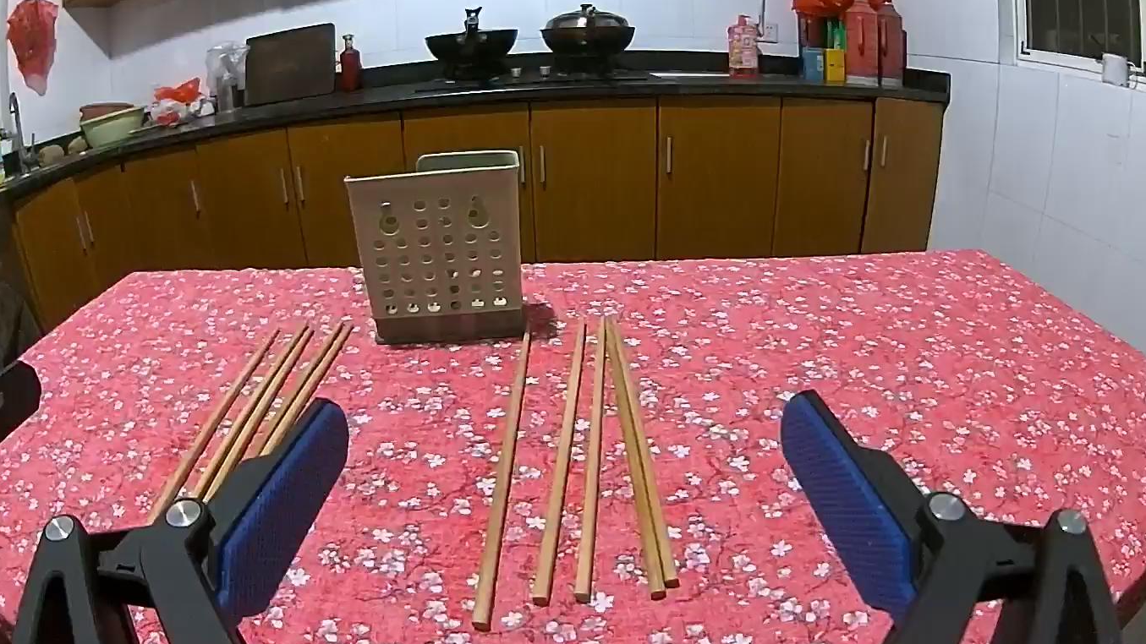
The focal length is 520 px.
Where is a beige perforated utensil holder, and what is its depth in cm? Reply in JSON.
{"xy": [437, 232], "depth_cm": 39.1}
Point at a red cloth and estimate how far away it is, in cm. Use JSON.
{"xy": [949, 362], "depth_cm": 34.6}
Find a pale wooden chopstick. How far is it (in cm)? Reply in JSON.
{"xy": [484, 599], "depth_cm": 19.7}
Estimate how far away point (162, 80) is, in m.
1.804
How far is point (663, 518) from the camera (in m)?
0.245
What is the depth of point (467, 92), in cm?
146.1
